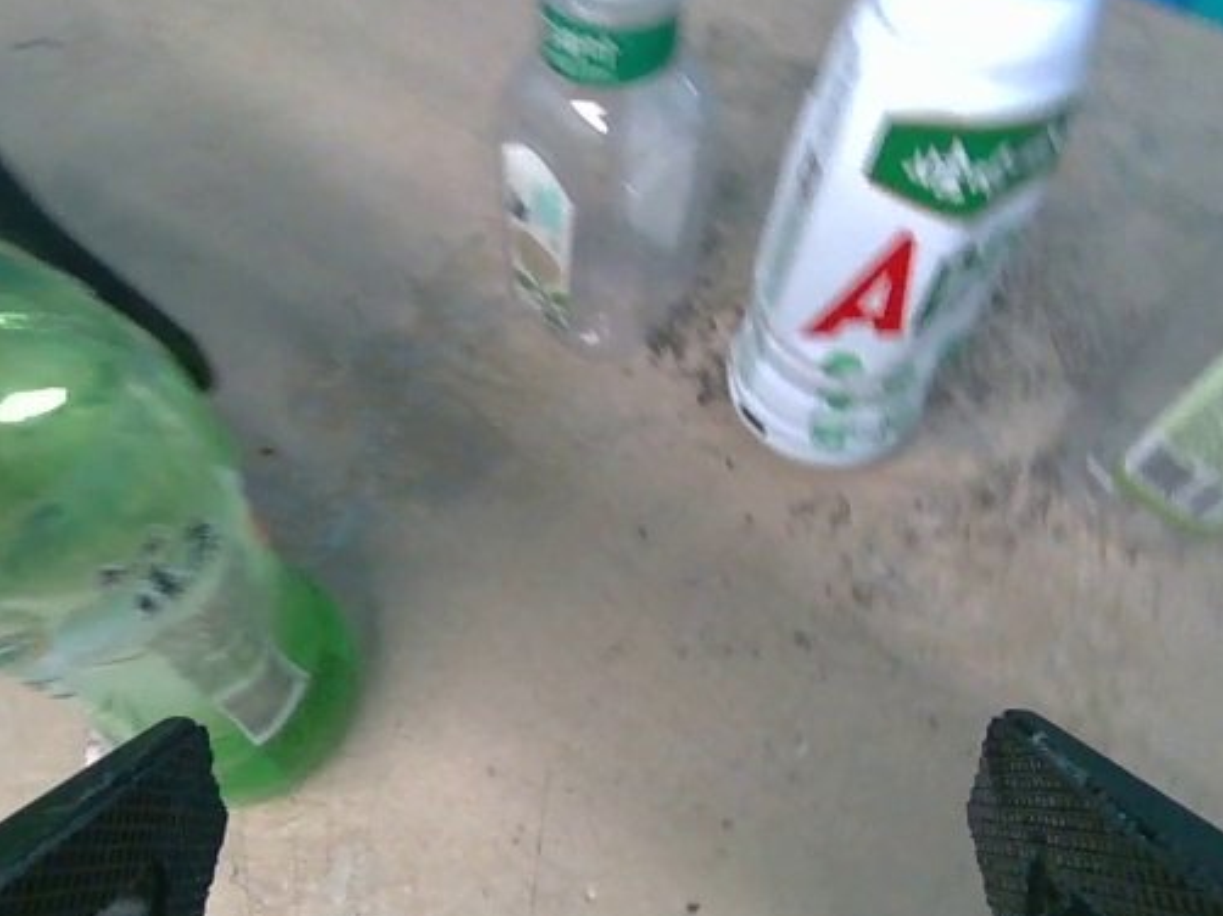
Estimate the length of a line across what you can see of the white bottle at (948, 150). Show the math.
Real size: about 6.0 cm
Endpoints: (810, 99), (1043, 185)
Size in the image = sqrt((1043 - 810)^2 + (185 - 99)^2) = 248 px
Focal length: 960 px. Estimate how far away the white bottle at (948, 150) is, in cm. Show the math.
Depth = focal length * real size / size in the image = 960 * 6.0 / 248 = 23.2 cm
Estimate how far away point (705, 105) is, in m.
0.288
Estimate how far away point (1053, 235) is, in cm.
39.3
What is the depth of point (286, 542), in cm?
31.6
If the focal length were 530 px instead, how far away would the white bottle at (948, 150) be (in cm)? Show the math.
Depth = focal length * real size / size in the image = 530 * 6.0 / 248 = 12.8 cm
